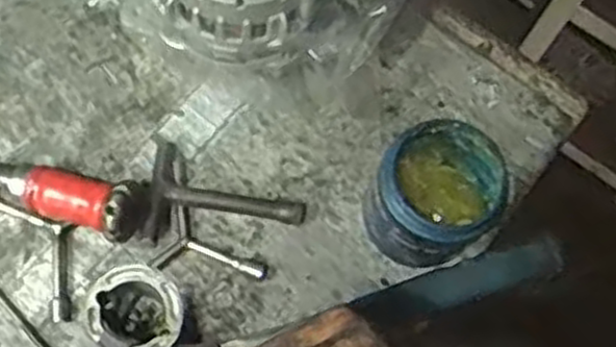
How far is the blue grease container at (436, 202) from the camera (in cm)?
64.2
